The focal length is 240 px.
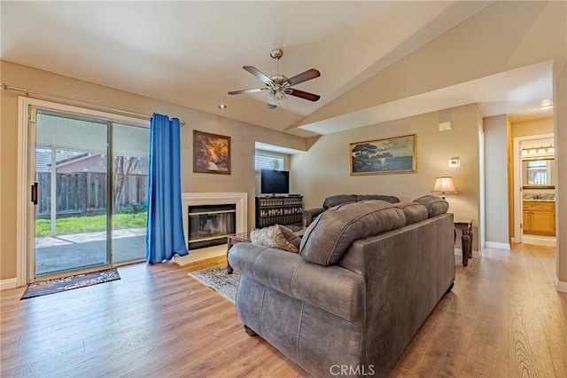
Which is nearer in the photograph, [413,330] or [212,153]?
[413,330]

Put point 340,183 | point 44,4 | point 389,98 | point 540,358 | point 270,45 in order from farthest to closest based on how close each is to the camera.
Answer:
point 340,183, point 389,98, point 270,45, point 44,4, point 540,358

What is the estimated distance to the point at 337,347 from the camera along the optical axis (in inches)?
47.6

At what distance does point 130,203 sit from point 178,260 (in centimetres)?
117

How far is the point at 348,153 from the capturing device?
223 inches

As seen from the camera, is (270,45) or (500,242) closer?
(270,45)

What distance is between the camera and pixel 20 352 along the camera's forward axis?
5.47 ft

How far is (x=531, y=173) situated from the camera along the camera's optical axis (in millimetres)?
5590

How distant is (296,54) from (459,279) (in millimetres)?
3618

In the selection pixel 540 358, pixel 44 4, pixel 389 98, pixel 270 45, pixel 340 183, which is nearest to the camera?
pixel 540 358

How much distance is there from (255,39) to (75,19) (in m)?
1.83

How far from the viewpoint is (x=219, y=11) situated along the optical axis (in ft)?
8.44

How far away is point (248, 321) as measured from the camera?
1791mm

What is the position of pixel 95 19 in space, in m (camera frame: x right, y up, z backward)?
(-1.90, 1.70, -2.46)

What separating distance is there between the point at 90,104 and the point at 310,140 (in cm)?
461

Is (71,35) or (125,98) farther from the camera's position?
(125,98)

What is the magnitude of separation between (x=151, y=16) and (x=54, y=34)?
105cm

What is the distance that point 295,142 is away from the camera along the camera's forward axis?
6227mm

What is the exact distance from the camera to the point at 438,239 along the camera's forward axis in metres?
2.19

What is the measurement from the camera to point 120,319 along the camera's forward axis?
2096 mm

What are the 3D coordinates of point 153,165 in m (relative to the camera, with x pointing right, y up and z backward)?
(-1.98, 0.36, -3.72)

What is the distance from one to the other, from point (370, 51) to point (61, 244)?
512 cm

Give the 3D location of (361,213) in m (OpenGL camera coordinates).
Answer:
(0.43, -0.13, -1.34)
